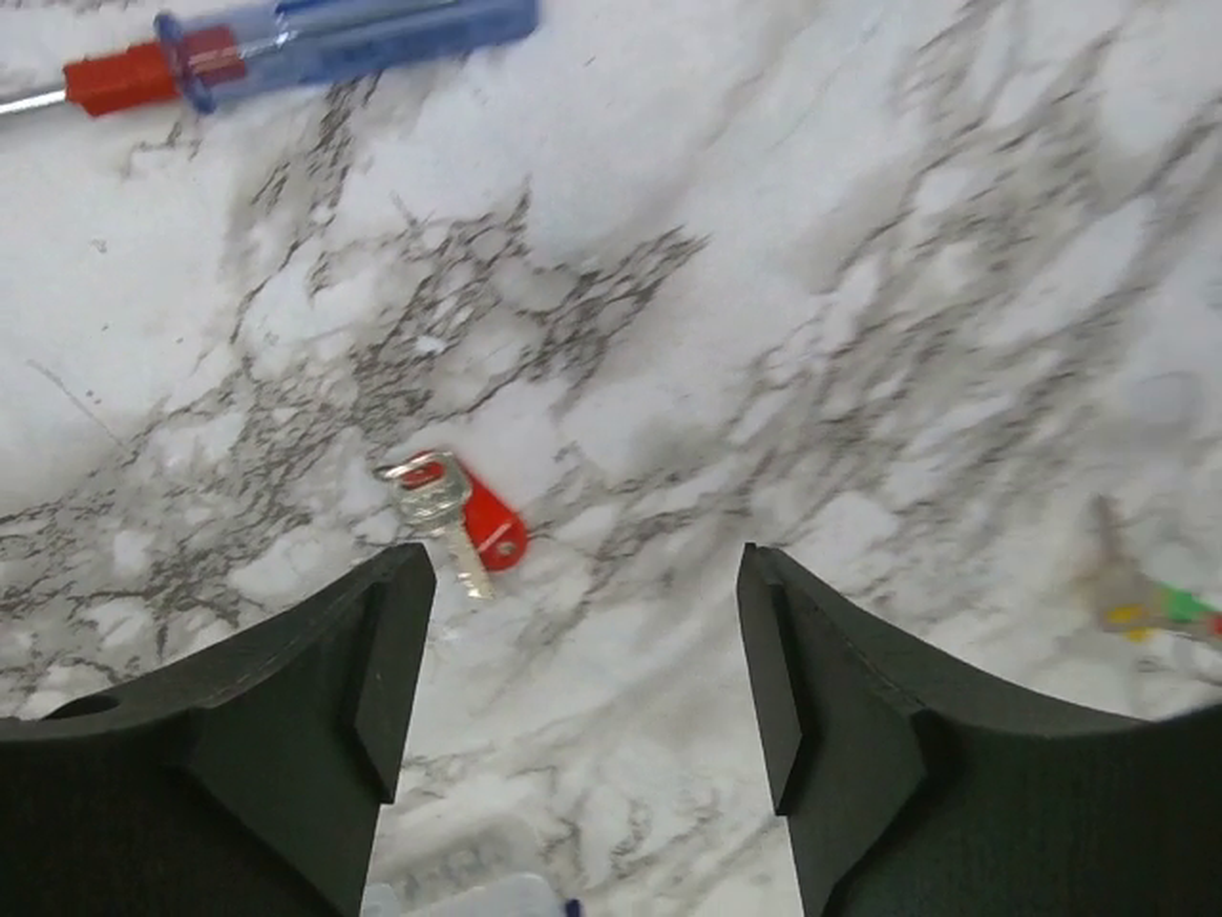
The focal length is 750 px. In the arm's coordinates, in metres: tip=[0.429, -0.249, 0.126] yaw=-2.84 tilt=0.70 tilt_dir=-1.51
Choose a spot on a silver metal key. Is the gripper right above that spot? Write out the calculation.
Silver metal key: pixel (434, 505)
Going straight down, the gripper lands at: (535, 467)
Gap right in the picture ≈ -0.033 m
Gap up in the picture ≈ -0.012 m
Picture right, in the arm's axes = (cos(yaw), sin(yaw)) = (cos(-2.84), sin(-2.84)) = (-0.955, -0.297)
Picture up, in the arm's axes = (-sin(yaw), cos(yaw)) = (0.297, -0.955)
Move = gap right × picture right + gap up × picture up = -0.033 × (-0.955, -0.297) + (-0.012) × (0.297, -0.955) = (0.028, 0.021) m
New position = tip + move = (0.429, -0.249) + (0.028, 0.021) = (0.457, -0.228) m
Length of the move = √(0.028² + 0.021²) = 0.035 m
Lined up (within 0.02 m)? 0.035 ≥ 0.02, so no
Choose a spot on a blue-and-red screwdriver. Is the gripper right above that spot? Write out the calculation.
Blue-and-red screwdriver: pixel (243, 52)
Going straight down, the gripper lands at: (535, 467)
Gap right in the picture ≈ -0.074 m
Gap up in the picture ≈ 0.114 m
Picture right, in the arm's axes = (cos(yaw), sin(yaw)) = (cos(-2.84), sin(-2.84)) = (-0.955, -0.297)
Picture up, in the arm's axes = (-sin(yaw), cos(yaw)) = (0.297, -0.955)
Move = gap right × picture right + gap up × picture up = -0.074 × (-0.955, -0.297) + 0.114 × (0.297, -0.955) = (0.105, -0.087) m
New position = tip + move = (0.429, -0.249) + (0.105, -0.087) = (0.534, -0.336) m
Length of the move = √(0.105² + (-0.087)²) = 0.136 m
Lined up (within 0.02 m)? 0.136 ≥ 0.02, so no
